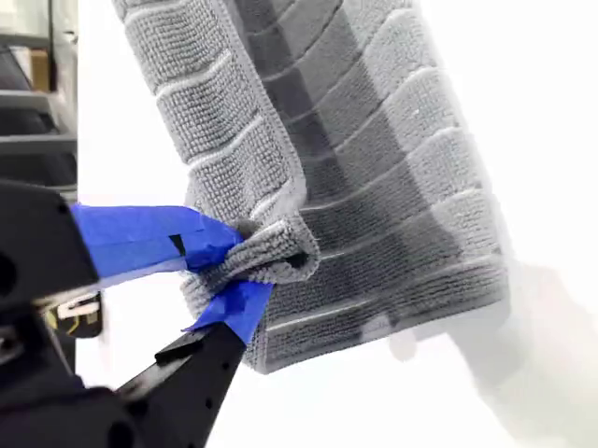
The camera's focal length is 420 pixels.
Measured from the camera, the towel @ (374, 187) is 17.7 cm away.
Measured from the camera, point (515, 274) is 15.9 cm away.
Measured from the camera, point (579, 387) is 15.0 cm away.
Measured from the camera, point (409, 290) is 16.7 cm away.
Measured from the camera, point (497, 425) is 17.2 cm away.
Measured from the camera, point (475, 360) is 17.6 cm away.
